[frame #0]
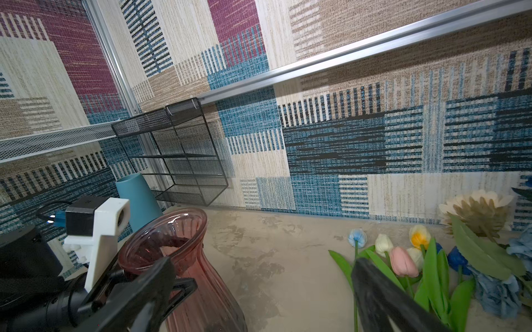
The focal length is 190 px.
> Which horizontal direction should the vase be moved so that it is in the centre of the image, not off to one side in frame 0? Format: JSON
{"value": "right"}
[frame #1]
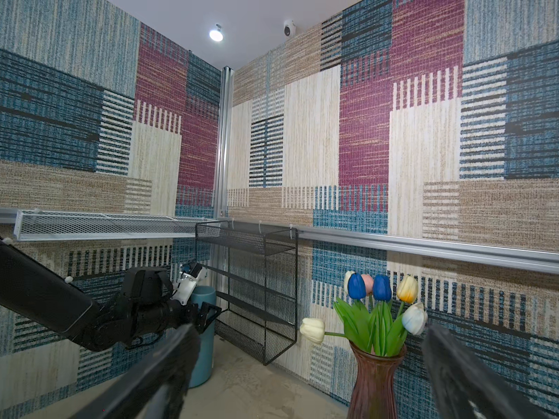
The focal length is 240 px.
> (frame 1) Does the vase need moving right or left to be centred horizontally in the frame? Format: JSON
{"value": "left"}
